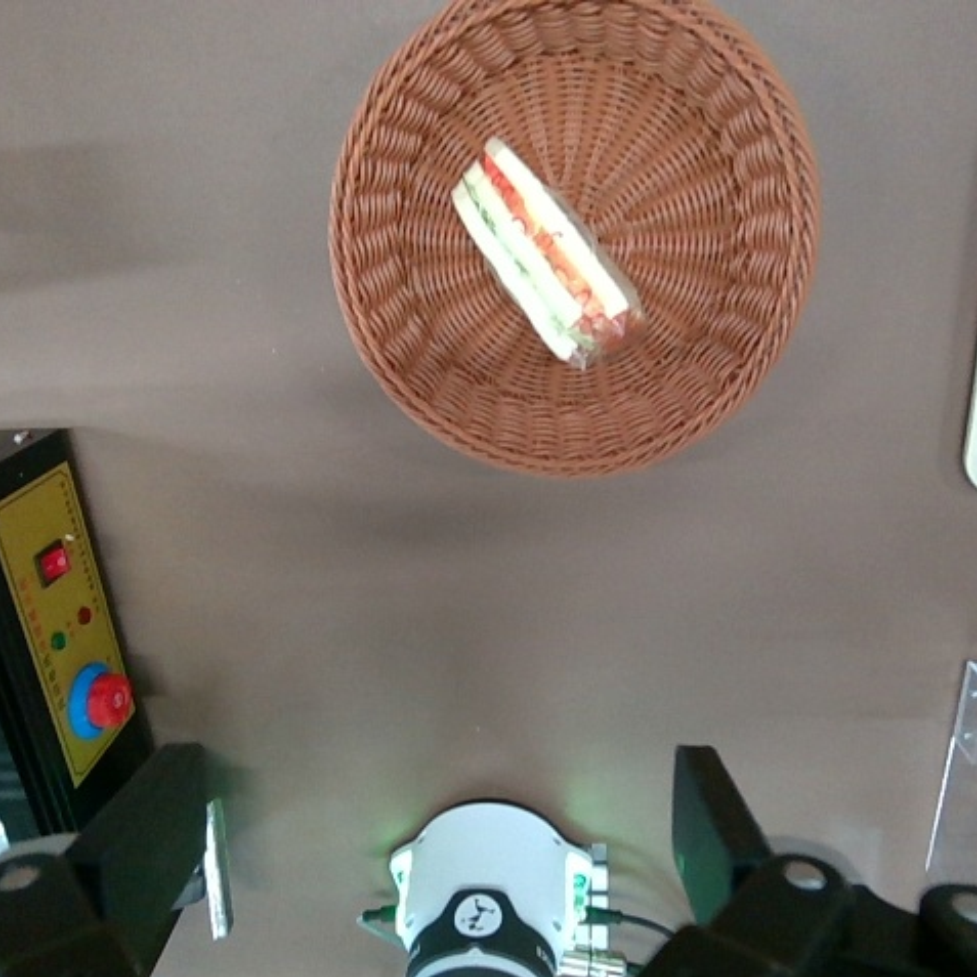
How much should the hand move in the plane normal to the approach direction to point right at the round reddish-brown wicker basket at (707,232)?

The gripper should go 5.7in right and 6.5in up.

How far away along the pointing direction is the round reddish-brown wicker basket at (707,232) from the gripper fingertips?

Around 14.7in forward.

